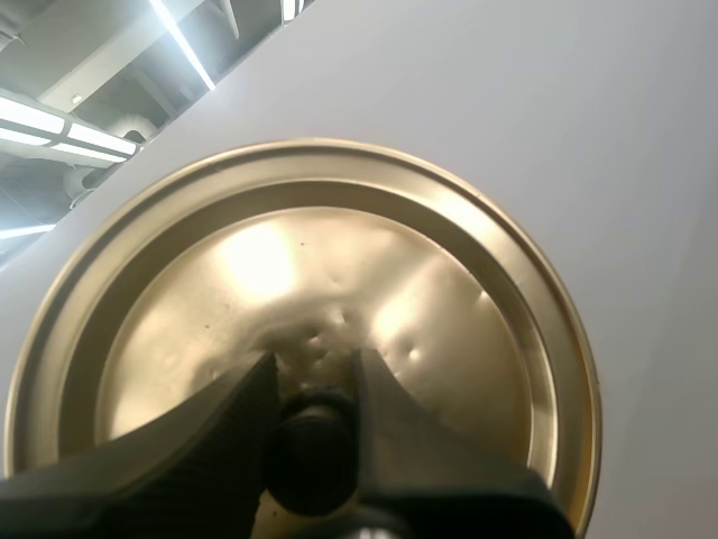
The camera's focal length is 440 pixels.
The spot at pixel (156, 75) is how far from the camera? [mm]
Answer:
677 millimetres
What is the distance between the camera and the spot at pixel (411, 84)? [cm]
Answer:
38.3 centimetres
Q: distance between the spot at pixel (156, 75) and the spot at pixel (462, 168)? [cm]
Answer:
53.9 centimetres
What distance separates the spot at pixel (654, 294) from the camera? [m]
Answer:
0.475 metres
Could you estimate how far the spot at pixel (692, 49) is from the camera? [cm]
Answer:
43.7 centimetres
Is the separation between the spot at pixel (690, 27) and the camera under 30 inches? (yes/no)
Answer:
yes
